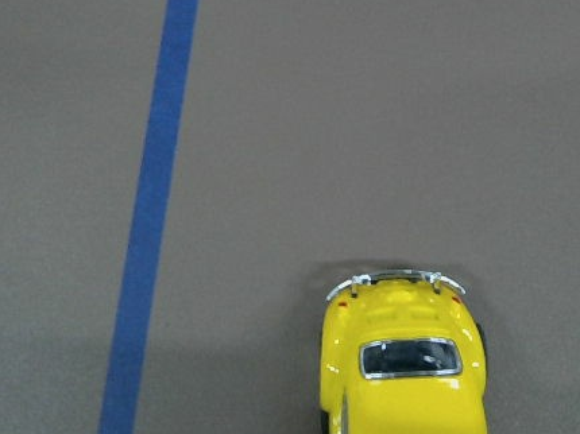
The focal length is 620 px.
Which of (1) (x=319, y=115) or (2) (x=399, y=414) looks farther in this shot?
(1) (x=319, y=115)

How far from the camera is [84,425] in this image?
0.650ft

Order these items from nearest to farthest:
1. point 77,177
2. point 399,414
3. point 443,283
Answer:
1. point 399,414
2. point 443,283
3. point 77,177

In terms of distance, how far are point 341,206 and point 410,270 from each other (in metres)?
0.03

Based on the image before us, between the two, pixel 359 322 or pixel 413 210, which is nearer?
pixel 359 322

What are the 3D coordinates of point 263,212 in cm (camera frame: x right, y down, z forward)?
(-0.8, -0.2, 20.5)

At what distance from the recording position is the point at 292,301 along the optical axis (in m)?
0.20

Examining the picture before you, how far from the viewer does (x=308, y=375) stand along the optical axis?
197 mm

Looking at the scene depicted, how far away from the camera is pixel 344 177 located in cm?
20.5

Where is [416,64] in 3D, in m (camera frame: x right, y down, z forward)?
(0.043, -0.053, 0.209)

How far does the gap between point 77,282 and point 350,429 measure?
0.321ft

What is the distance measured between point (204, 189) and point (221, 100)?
31 mm

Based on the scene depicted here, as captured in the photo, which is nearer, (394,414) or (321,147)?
(394,414)

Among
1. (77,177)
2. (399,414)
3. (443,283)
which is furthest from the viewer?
(77,177)

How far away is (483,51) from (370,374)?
11.7 cm

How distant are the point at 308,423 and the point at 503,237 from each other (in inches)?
3.39

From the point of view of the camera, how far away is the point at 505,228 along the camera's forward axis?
0.20 m

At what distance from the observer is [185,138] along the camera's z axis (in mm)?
209

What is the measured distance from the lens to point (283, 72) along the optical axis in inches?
8.30

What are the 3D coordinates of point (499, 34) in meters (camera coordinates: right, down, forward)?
(0.073, -0.064, 0.210)

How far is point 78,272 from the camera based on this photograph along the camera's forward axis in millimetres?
204

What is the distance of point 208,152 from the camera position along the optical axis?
20.8cm

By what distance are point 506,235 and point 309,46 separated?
9.2 cm
